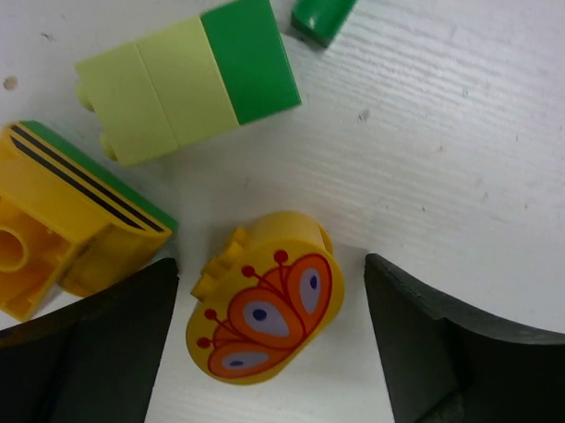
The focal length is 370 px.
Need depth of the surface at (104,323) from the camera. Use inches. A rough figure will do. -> Close to 4 inches.
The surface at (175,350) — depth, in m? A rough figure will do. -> 0.16 meters from the camera.
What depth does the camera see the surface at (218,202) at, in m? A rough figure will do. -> I'd estimate 0.14 meters.
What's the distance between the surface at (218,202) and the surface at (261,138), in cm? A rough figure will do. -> My estimate is 3 centimeters.
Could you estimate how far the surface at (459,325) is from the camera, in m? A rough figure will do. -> The depth is 0.08 meters.
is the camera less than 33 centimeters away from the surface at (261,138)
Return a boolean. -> True
